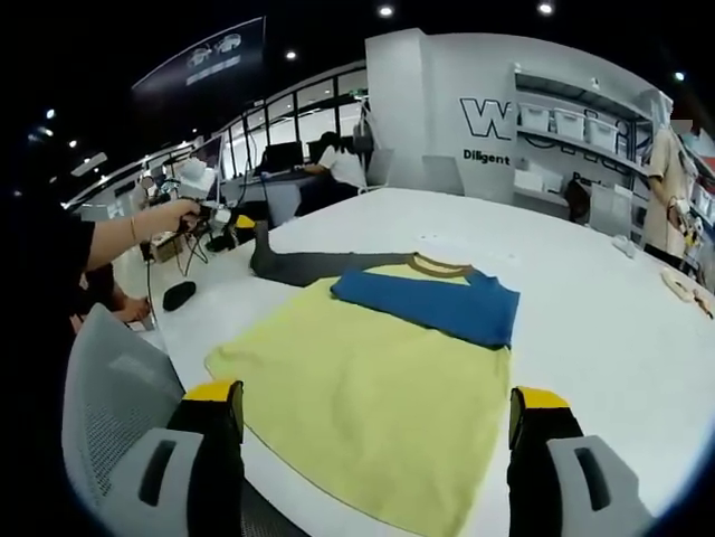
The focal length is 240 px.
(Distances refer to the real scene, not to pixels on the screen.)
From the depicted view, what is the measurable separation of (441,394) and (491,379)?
0.210 feet

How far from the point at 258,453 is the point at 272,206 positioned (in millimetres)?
2492

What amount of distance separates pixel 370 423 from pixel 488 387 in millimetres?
137

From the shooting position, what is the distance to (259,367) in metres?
0.27

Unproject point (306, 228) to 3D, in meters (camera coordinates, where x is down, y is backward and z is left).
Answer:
(-0.160, -0.709, 0.199)

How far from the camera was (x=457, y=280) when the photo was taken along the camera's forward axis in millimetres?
413

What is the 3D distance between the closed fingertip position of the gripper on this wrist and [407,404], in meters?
0.12

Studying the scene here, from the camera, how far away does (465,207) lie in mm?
849

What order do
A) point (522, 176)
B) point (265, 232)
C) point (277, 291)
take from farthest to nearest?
point (522, 176) > point (265, 232) > point (277, 291)

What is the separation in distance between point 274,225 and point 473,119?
2481mm

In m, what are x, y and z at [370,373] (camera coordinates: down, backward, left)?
(0.109, -0.259, 0.000)

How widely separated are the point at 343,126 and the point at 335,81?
85.3 centimetres

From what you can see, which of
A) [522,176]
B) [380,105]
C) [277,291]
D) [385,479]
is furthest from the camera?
[380,105]

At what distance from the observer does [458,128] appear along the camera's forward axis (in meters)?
2.07

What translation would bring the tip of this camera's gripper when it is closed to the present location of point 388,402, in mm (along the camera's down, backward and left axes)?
(74, -97, -8)

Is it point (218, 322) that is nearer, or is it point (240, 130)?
point (218, 322)

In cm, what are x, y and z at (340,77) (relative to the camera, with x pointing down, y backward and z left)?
(-311.8, -261.9, 46.4)

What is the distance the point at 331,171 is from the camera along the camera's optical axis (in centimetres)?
194.9

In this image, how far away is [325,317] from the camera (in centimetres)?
34.8

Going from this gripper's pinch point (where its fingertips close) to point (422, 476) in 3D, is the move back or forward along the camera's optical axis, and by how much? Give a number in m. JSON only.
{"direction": "forward", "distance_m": 0.023}

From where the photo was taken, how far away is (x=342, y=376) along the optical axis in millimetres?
257

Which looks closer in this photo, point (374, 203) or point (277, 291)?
point (277, 291)

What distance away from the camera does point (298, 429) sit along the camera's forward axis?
197mm

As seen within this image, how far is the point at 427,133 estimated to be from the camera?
83.17 inches

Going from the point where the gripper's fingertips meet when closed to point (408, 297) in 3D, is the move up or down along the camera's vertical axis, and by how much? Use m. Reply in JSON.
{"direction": "up", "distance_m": 0.027}

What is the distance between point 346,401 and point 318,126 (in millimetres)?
4117

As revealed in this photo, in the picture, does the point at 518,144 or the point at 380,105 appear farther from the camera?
the point at 380,105
